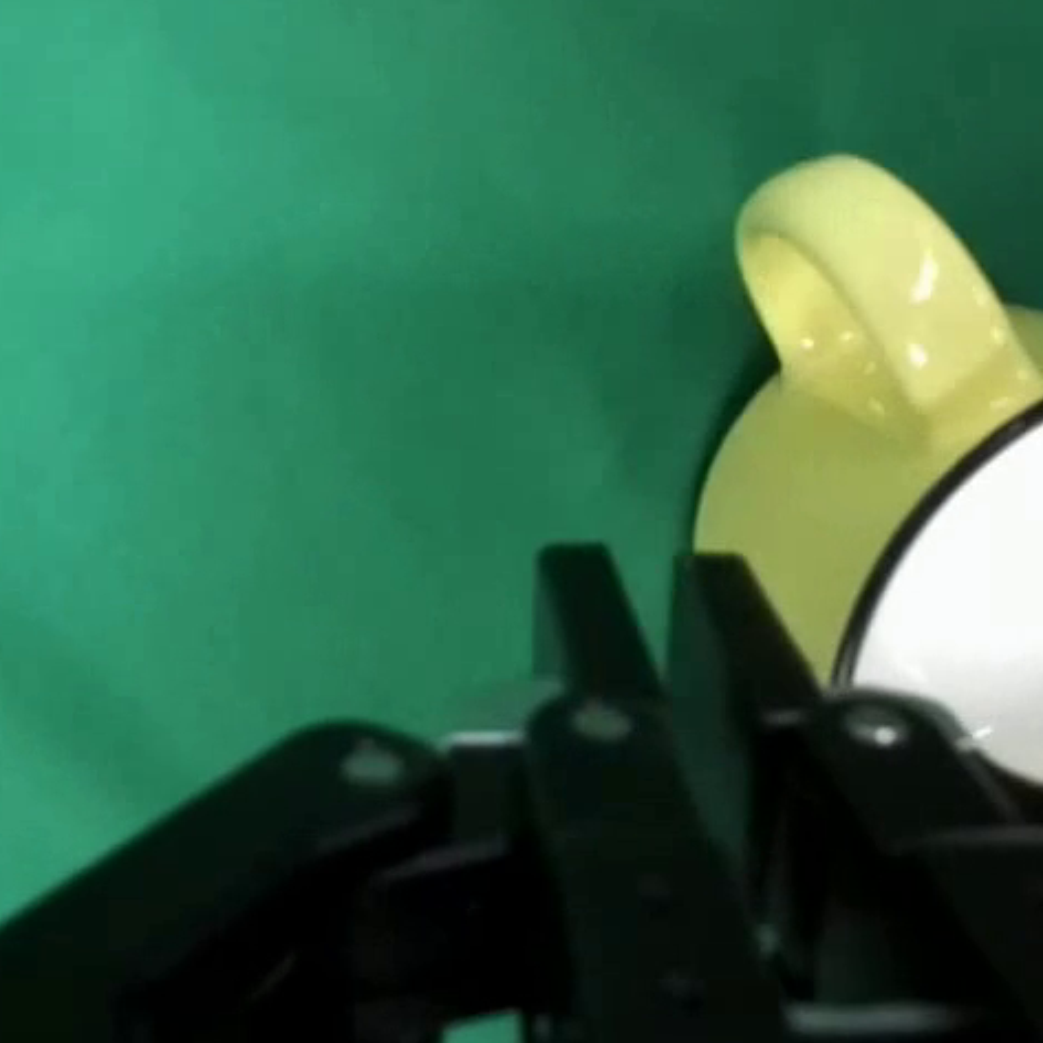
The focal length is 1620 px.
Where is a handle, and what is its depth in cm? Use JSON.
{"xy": [878, 309], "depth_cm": 20.8}
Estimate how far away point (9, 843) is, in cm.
29.4
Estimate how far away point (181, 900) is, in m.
0.10
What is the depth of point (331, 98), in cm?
26.4
